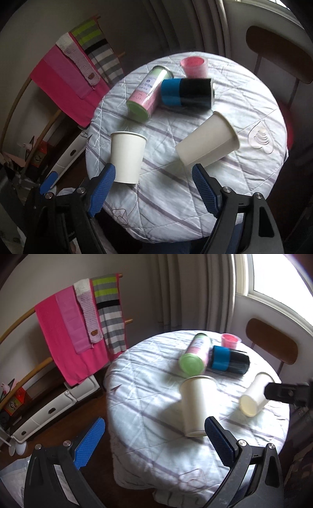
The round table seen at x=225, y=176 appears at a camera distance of 17.1 cm.
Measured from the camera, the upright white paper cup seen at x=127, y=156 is 20.2 cm away.
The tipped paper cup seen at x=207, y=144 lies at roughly 15.8 cm from the camera.
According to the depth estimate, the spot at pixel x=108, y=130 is 33.0 cm from the camera.
